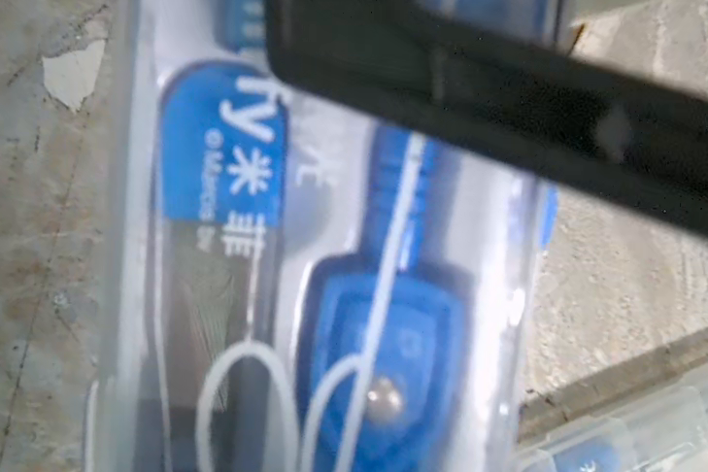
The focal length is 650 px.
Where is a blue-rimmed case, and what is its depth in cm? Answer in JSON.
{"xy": [320, 250], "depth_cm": 7.6}
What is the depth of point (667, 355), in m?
0.236
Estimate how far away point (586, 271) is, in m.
0.230
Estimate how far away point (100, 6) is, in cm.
18.7
